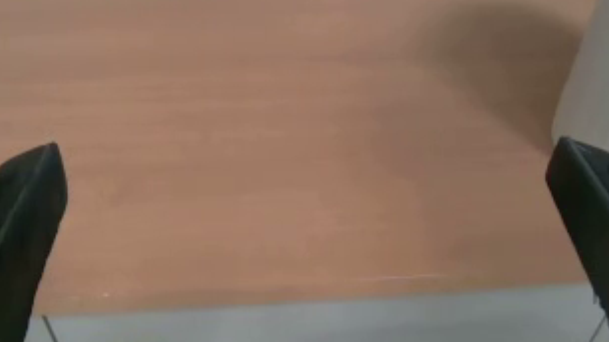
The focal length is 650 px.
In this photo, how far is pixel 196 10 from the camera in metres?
0.649

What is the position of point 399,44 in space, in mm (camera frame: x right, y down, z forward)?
(87, -118, 612)

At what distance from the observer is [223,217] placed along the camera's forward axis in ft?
1.436

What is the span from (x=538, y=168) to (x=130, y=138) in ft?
1.015

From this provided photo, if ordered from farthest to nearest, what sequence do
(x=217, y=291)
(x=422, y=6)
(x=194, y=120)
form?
1. (x=422, y=6)
2. (x=194, y=120)
3. (x=217, y=291)

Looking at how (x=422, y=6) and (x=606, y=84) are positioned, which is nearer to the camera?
(x=606, y=84)

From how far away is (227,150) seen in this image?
48.9 cm

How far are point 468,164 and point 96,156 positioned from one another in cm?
27.9

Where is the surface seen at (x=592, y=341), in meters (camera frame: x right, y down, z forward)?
(0.220, 0.131, 0.502)

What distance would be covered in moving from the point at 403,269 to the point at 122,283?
176 mm

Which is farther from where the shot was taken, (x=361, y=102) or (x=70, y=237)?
(x=361, y=102)

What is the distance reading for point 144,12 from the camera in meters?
0.643

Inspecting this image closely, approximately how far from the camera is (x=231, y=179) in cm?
46.5

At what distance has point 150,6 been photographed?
2.133ft

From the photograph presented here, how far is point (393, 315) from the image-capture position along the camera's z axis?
0.422m

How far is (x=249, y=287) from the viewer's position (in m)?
0.394

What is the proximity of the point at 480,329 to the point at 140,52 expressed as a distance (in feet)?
1.231

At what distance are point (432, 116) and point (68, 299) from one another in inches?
12.33

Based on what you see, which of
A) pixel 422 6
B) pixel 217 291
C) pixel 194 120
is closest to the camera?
pixel 217 291

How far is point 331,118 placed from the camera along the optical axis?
523mm

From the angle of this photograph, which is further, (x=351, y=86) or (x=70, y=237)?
(x=351, y=86)

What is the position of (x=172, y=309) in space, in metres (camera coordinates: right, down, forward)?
(-0.081, 0.084, 0.384)

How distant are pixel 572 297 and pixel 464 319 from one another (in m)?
0.071
